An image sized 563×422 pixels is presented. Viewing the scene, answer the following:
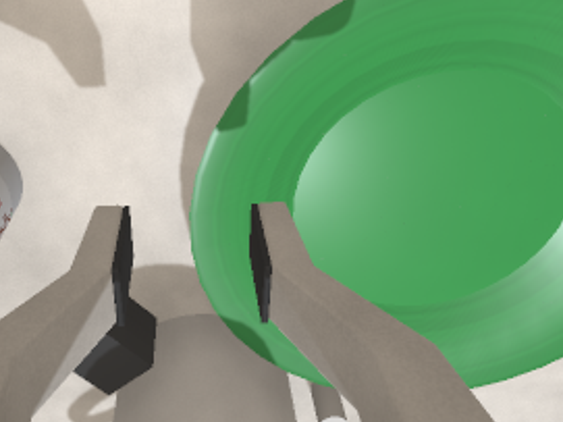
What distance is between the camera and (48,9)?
0.162 metres

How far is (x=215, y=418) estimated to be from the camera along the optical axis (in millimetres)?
212

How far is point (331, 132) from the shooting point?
203 mm

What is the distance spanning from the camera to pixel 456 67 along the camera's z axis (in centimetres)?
19.5

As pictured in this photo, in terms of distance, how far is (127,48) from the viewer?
0.175 meters

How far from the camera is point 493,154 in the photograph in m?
0.221
